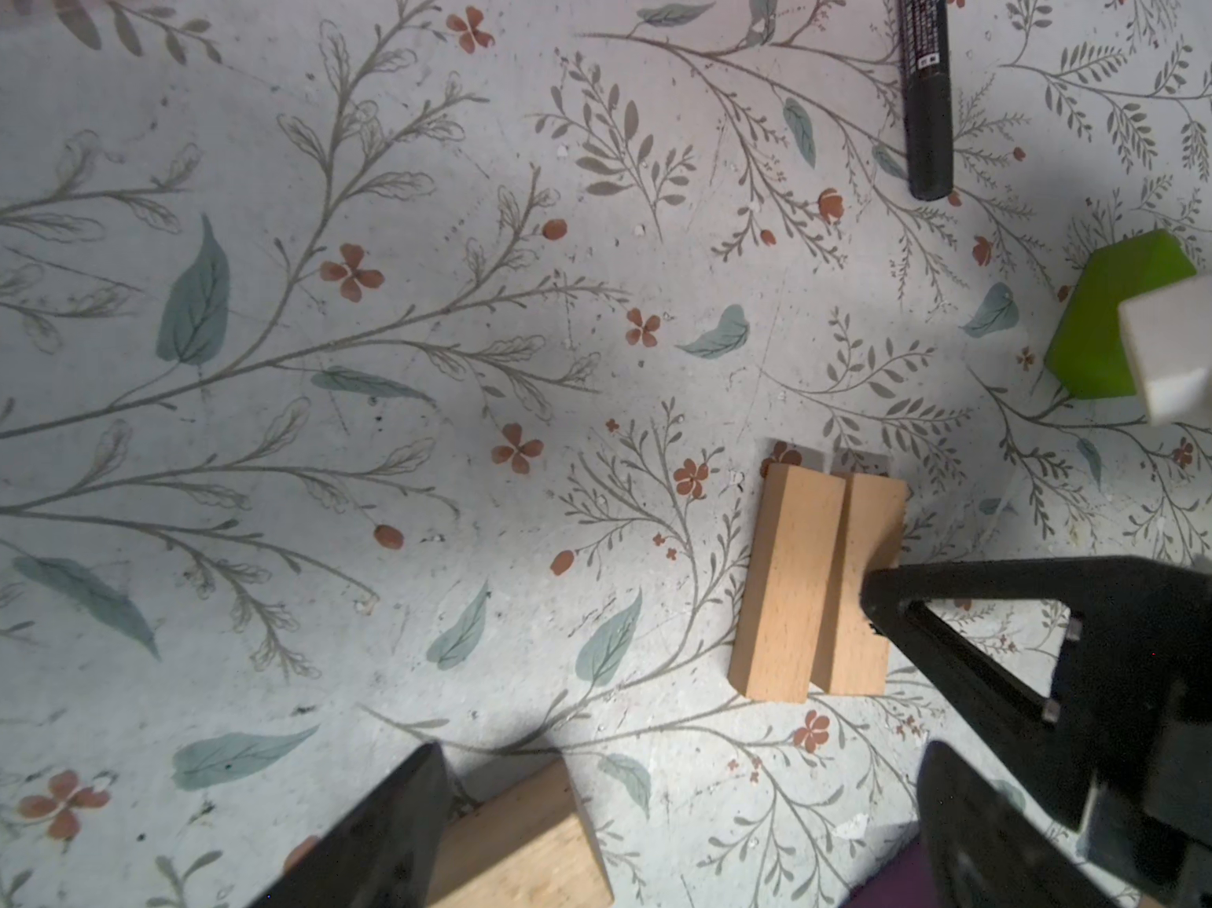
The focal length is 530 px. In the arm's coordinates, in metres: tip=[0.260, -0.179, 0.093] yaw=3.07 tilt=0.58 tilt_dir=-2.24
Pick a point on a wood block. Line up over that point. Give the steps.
Wood block: pixel (793, 528)
Where the gripper would land: (586, 641)
Offset right in the image ≈ 0.068 m
Offset up in the image ≈ 0.033 m
Image right, in the arm's axes = (cos(yaw), sin(yaw)) = (cos(3.07), sin(3.07)) = (-0.997, 0.072)
Image up, in the arm's axes = (-sin(yaw), cos(yaw)) = (-0.072, -0.997)
Move = offset right · image right + offset up · image up = 0.068 · (-0.997, 0.072) + 0.033 · (-0.072, -0.997) = (-0.070, -0.028) m
Goal = tip + move = (0.260, -0.179) + (-0.070, -0.028) = (0.190, -0.207) m
Length of the move = √((-0.070)² + (-0.028)²) = 0.075 m
Lined up before the move (within 0.02 m)? 0.075 ≥ 0.02, so no
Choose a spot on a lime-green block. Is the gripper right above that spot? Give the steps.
Lime-green block: pixel (1144, 263)
Where the gripper would land: (586, 641)
Offset right in the image ≈ 0.230 m
Offset up in the image ≈ 0.134 m
Image right, in the arm's axes = (cos(yaw), sin(yaw)) = (cos(3.07), sin(3.07)) = (-0.997, 0.072)
Image up, in the arm's axes = (-sin(yaw), cos(yaw)) = (-0.072, -0.997)
Move = offset right · image right + offset up · image up = 0.230 · (-0.997, 0.072) + 0.134 · (-0.072, -0.997) = (-0.239, -0.117) m
Goal = tip + move = (0.260, -0.179) + (-0.239, -0.117) = (0.021, -0.296) m
Length of the move = √((-0.239)² + (-0.117)²) = 0.266 m
Lined up (within 0.02 m)? 0.266 ≥ 0.02, so no
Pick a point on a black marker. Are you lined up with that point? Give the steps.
Black marker: pixel (924, 155)
Where the gripper would land: (586, 641)
Offset right in the image ≈ 0.128 m
Offset up in the image ≈ 0.165 m
Image right, in the arm's axes = (cos(yaw), sin(yaw)) = (cos(3.07), sin(3.07)) = (-0.997, 0.072)
Image up, in the arm's axes = (-sin(yaw), cos(yaw)) = (-0.072, -0.997)
Move = offset right · image right + offset up · image up = 0.128 · (-0.997, 0.072) + 0.165 · (-0.072, -0.997) = (-0.139, -0.155) m
Goal = tip + move = (0.260, -0.179) + (-0.139, -0.155) = (0.121, -0.334) m
Length of the move = √((-0.139)² + (-0.155)²) = 0.208 m
Lined up (within 0.02 m)? 0.208 ≥ 0.02, so no
